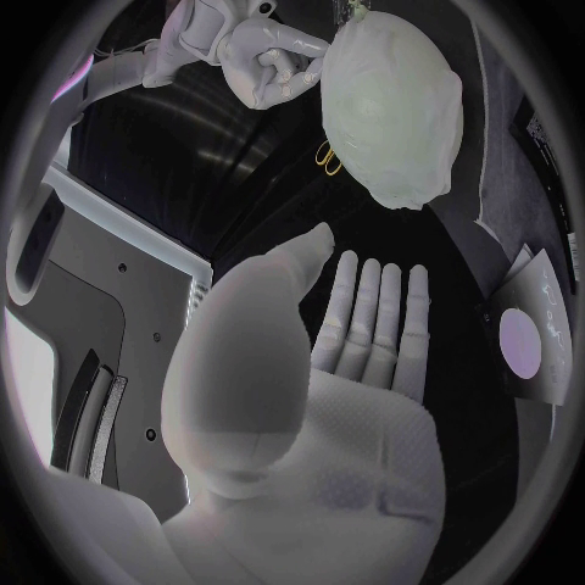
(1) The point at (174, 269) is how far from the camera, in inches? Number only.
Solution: 44.0
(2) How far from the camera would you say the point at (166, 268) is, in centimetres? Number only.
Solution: 104.6
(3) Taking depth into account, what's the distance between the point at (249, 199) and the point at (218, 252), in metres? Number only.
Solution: 0.520
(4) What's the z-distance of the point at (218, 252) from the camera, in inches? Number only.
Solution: 56.8
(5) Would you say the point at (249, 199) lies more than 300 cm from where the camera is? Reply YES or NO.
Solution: NO
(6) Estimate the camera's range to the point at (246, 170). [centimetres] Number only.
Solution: 104.5
